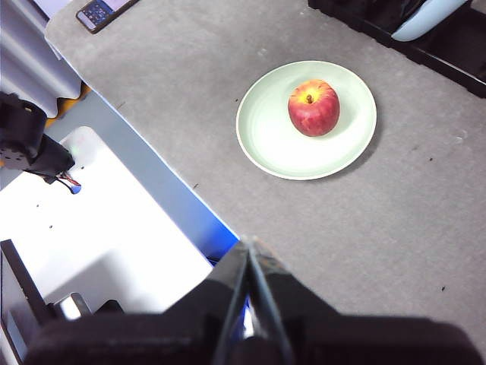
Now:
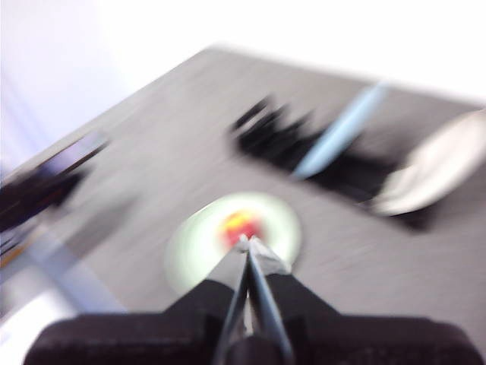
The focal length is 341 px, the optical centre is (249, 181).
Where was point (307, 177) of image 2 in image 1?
[405, 41]
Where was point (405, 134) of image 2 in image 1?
out of view
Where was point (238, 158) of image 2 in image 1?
[315, 9]
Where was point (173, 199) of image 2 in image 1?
[236, 58]
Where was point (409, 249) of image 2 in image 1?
out of view
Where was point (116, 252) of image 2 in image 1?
[176, 114]
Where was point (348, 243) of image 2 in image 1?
[440, 129]
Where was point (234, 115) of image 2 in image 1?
out of view
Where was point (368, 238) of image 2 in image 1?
[467, 125]
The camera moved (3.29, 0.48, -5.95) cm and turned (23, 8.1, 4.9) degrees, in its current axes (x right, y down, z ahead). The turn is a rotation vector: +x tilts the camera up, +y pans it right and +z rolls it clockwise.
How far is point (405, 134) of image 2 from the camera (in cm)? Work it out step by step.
Same point in image 1: out of view, so can't triangulate
Estimated depth ≈ 70.3 cm
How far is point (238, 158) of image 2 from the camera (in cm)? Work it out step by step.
Same point in image 1: (315, 9)
Lens distortion: small
With the camera's turn undone = (315, 9) rotated by (-23, -8.1, -4.9) degrees = (254, 157)
Disparity in x = 254 - 238 = 16 px
Pixels from centre = 254 - 249 = 5 px
Depth = (focal length · move right - pixels from centre · move ahead) / disparity = (341 · 3.29 - 5 · (-5.95)) / 16 = (1121.89 - (-29.75)) / 16 = 1151.64 / 16 = 72.0 cm
